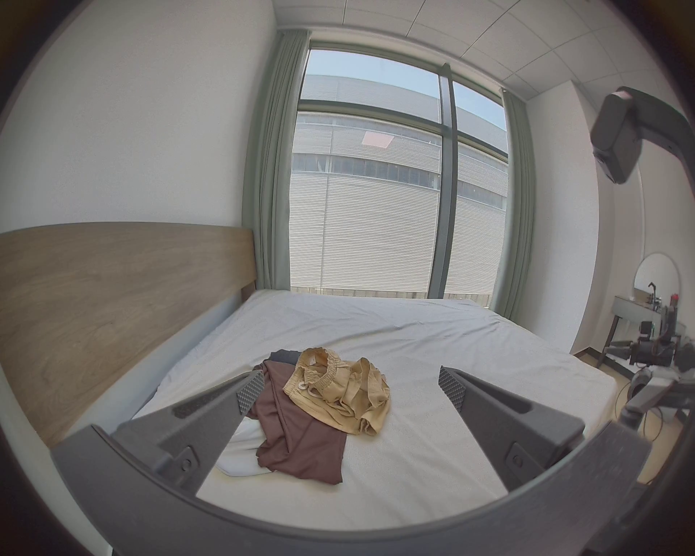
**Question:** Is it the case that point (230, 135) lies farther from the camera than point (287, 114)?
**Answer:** Nope.

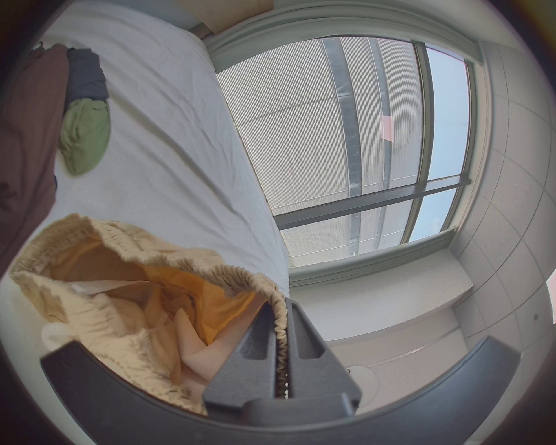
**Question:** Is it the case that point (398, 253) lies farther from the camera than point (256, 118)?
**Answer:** Yep.

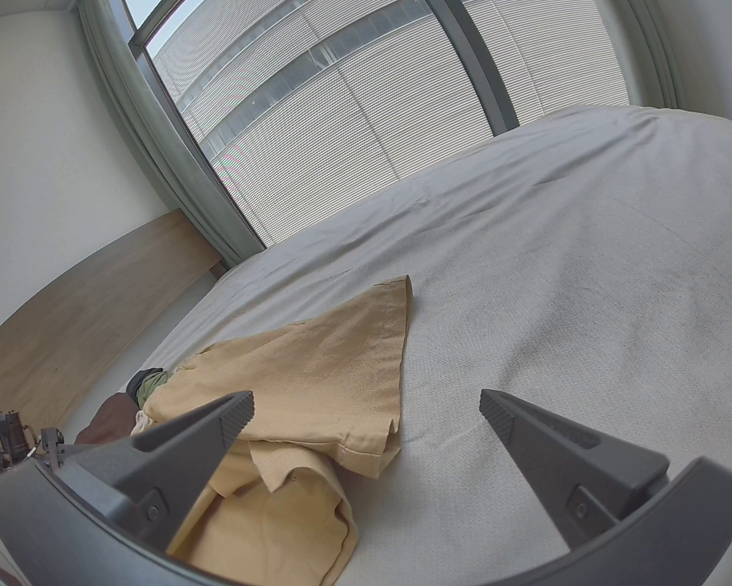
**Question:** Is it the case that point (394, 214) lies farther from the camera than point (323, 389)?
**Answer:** Yep.

